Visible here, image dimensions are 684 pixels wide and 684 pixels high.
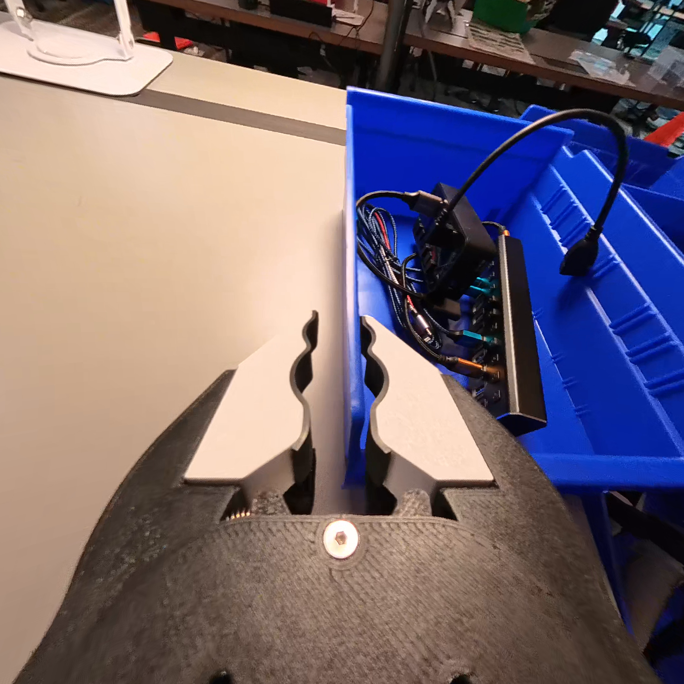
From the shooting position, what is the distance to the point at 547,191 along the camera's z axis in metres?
0.280

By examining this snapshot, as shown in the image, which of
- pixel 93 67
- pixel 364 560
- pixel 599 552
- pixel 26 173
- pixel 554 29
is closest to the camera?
pixel 364 560

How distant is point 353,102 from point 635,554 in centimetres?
44.6

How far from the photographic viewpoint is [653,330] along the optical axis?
0.612 ft

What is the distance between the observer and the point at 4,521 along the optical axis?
0.145 metres

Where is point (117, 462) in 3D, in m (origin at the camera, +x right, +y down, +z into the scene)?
(-0.130, 0.070, 0.166)

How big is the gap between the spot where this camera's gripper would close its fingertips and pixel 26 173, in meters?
0.351

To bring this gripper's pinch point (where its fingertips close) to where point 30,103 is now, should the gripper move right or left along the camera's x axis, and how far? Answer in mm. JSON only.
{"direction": "left", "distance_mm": 356}

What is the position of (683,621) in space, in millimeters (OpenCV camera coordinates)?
(260, 213, 219)

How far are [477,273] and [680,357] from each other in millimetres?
125

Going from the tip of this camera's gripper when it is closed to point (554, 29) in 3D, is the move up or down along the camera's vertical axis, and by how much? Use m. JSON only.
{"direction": "up", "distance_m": 2.648}

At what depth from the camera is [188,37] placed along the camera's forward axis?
1.290 m

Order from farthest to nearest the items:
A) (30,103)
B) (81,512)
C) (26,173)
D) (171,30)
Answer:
(171,30), (30,103), (26,173), (81,512)

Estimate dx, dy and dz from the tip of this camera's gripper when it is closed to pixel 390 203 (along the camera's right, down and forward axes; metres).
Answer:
(0.055, -0.138, 0.161)

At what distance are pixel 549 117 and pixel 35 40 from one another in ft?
2.107

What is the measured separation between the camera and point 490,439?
0.075m

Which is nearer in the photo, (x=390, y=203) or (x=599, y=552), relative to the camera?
(x=599, y=552)

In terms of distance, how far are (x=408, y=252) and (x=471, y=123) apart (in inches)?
4.75

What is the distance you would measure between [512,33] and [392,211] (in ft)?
6.576

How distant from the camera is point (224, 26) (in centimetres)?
125.6

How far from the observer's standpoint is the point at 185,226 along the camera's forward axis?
0.269 metres

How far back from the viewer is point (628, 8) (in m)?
3.413

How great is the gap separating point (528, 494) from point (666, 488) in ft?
0.550

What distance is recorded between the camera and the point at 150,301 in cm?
22.2

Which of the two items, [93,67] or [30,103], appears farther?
[93,67]

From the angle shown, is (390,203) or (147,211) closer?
(147,211)

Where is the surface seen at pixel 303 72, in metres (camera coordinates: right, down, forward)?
(-0.240, -1.676, 1.784)
